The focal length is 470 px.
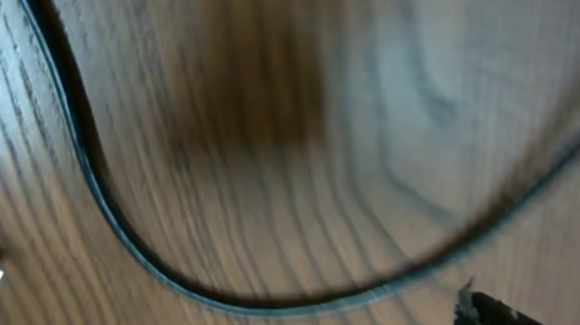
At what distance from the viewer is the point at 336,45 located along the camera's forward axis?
0.129 metres

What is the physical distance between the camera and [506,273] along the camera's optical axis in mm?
174

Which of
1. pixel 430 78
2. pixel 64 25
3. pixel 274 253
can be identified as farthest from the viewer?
pixel 274 253

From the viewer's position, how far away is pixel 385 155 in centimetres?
14.7

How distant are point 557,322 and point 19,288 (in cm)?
19.5

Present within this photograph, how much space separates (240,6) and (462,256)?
111mm

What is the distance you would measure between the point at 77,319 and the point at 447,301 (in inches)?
5.24

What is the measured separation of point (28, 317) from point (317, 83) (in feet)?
0.430

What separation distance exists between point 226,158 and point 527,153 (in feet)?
0.300

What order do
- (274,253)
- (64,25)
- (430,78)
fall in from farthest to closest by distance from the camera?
1. (274,253)
2. (430,78)
3. (64,25)

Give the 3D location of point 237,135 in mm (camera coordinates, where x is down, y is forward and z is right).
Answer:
(-8, 137, -16)

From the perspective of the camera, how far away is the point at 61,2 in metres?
0.114

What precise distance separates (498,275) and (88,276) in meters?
0.141

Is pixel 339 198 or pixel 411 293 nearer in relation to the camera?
pixel 339 198

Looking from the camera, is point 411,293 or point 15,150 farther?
point 411,293

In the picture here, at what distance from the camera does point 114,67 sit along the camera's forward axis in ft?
0.406

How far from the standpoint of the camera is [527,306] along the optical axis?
0.182m

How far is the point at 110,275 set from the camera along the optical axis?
155mm

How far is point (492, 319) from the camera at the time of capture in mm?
88

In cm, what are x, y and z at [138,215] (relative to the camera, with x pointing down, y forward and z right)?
(1.7, 14.6, -4.9)

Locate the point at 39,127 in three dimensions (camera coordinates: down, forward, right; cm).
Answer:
(-1.0, 12.9, -7.3)

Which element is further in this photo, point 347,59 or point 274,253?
point 274,253

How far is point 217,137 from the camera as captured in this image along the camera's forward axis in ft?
0.450
